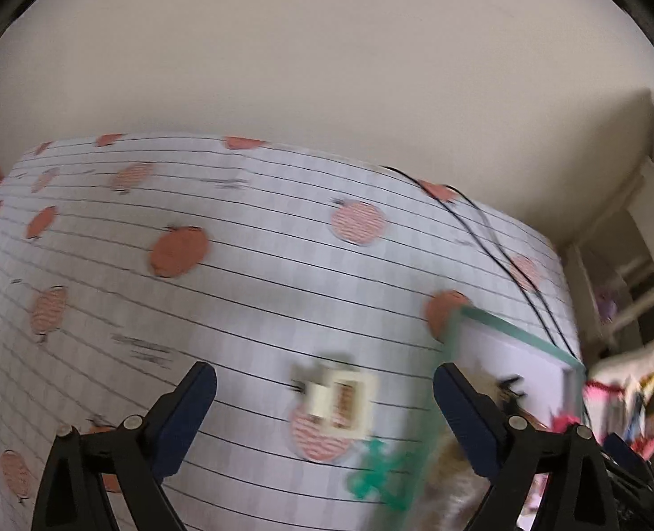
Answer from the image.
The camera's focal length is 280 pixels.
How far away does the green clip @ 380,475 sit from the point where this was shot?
16.9 cm.
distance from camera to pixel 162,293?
22.5 cm.
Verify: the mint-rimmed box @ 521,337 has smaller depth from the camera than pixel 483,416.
No.
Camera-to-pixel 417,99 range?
31.9 cm.
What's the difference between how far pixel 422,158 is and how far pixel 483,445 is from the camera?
33.1 cm.
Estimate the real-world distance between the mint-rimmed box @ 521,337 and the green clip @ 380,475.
20.7 cm.
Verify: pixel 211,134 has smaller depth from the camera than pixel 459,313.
No.
